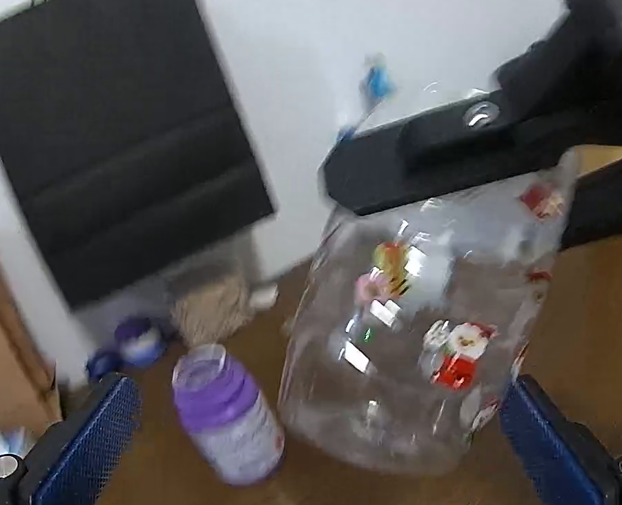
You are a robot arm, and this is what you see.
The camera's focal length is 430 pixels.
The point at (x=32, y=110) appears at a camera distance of 0.33 m.
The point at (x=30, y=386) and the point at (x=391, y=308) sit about 0.46 m from each other.
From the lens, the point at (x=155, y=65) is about 0.37 m away.
